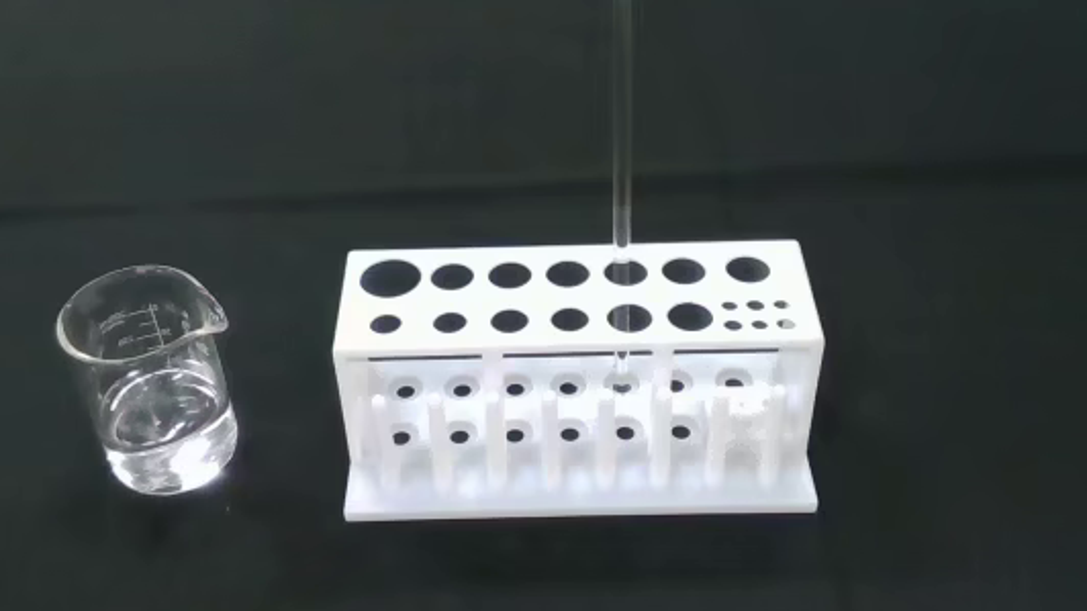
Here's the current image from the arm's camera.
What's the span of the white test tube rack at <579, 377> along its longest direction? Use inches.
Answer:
~8.9 inches
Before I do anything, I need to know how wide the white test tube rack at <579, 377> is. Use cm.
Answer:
~13.2 centimeters
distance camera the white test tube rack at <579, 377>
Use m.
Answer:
~0.607 meters
